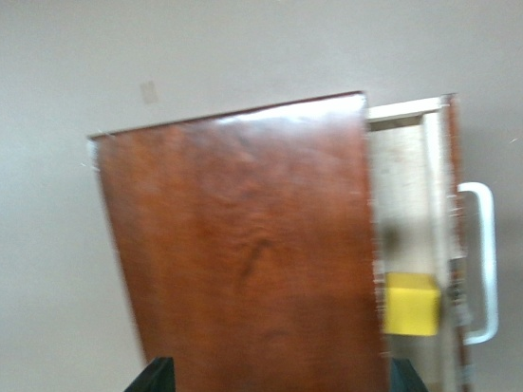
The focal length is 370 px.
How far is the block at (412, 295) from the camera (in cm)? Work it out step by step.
True size ≈ 6.2 cm
Endpoints: (410, 335), (414, 273)
Size in pixels = sqrt((414 - 410)^2 + (335 - 273)^2) = 62 px
Depth = focal length * true size / size in pixels = 370 * 6.2 / 62 = 37.0 cm
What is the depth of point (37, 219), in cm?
63.1
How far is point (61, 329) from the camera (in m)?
0.675
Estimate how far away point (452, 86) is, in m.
0.462
